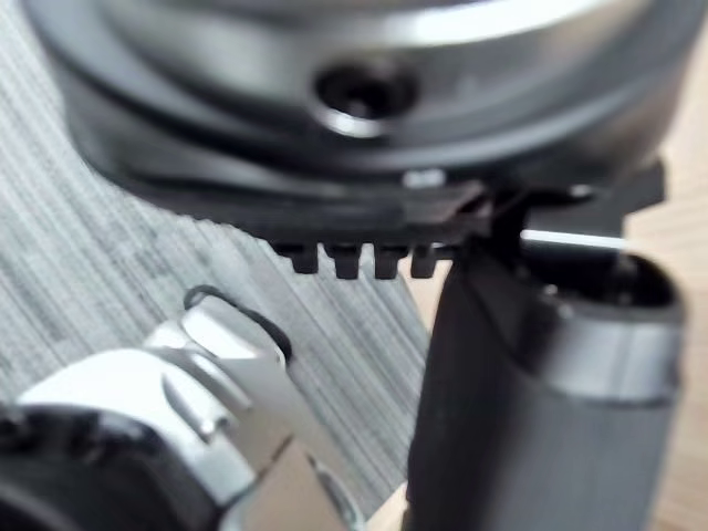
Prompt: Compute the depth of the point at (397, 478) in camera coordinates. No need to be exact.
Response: 61 cm

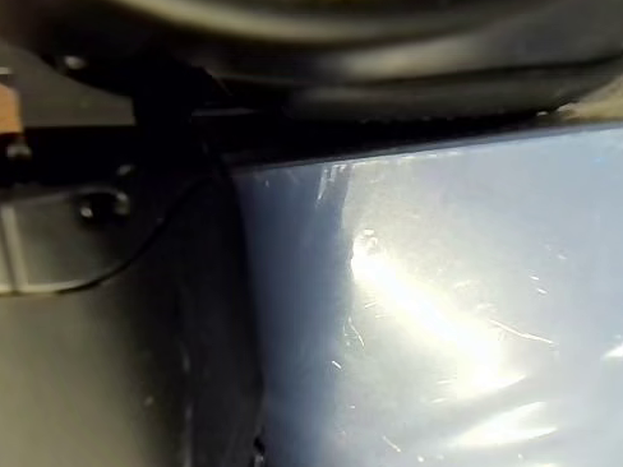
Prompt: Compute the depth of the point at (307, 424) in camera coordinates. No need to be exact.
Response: 9 cm

